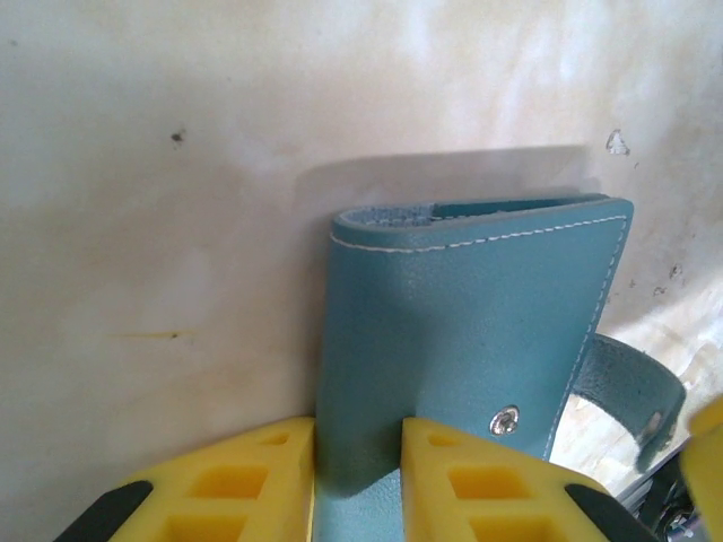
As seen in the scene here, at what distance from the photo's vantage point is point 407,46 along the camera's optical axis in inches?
2.77

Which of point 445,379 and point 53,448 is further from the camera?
point 445,379

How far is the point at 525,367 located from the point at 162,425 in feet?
0.262

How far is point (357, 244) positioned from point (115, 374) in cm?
4.1

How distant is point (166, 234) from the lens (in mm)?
62

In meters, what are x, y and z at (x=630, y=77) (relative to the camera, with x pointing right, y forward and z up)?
(0.066, 0.105, 0.047)

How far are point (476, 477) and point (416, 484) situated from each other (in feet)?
0.036

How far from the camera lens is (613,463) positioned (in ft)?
0.710

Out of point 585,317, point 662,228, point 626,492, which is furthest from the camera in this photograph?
point 626,492

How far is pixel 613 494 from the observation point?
0.779 ft

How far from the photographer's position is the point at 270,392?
8.2 cm

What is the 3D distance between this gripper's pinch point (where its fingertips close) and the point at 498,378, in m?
0.035

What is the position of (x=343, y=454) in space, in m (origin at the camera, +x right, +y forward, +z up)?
(-0.002, 0.084, -0.034)

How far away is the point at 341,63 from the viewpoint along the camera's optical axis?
66 millimetres

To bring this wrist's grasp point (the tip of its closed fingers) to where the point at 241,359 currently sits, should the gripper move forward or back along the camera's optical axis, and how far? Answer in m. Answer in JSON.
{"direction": "back", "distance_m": 0.018}

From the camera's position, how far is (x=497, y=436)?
4.45 inches

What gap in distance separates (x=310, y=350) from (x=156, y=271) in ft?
0.106

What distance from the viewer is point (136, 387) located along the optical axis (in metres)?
0.068

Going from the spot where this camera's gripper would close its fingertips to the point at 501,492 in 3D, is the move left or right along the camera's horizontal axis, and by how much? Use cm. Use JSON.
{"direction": "right", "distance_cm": 2.3}

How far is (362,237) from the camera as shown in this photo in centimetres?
6.8

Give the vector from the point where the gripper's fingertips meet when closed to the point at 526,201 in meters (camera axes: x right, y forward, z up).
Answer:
(0.038, 0.005, 0.051)

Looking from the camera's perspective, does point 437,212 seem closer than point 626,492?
Yes

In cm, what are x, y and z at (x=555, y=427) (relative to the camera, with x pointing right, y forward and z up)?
(6.1, 13.3, -4.6)

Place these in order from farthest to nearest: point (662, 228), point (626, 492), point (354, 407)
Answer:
1. point (626, 492)
2. point (662, 228)
3. point (354, 407)

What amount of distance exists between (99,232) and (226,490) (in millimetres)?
45

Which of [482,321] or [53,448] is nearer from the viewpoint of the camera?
[53,448]

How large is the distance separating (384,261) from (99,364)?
0.145 feet
